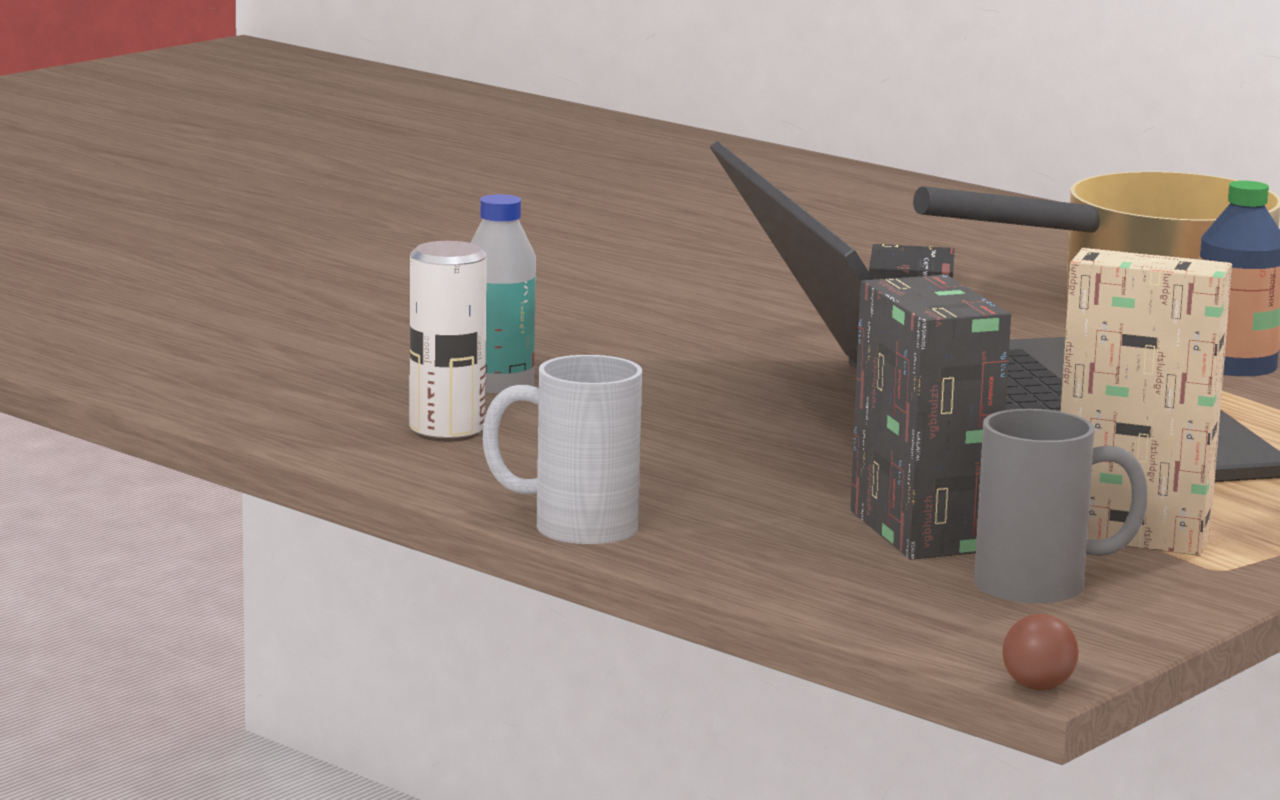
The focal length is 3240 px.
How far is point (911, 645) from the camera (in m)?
1.92
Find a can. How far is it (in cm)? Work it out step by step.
Location: (447, 340)
Edge pixels: (448, 241), (448, 441)
Span in pixels = 441 - 241 = 200 px
True span ≈ 14.0 cm
Distance = focal length * true span / span in pixels = 3240 * 14.0 / 200 = 226.8 cm
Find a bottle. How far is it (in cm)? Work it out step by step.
Location: (1251, 278)
Edge pixels: (1239, 181), (1239, 376)
Span in pixels = 376 - 181 = 195 px
True span ≈ 14.9 cm
Distance = focal length * true span / span in pixels = 3240 * 14.9 / 195 = 247.6 cm
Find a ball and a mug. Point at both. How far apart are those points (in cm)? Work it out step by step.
Ball: pixel (1040, 651), depth ≈ 183.7 cm
Mug: pixel (1043, 504), depth ≈ 197.7 cm
Offset in the image plane ≈ 8.1 cm
Depth offset = 197.7 - 183.7 = 14.0 cm
Distance = sqrt(offset in the image plane^2 + depth offset^2) = sqrt(8.1^2 + 14.0^2) = 16.2 cm
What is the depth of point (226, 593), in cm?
441.0
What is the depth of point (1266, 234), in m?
2.46
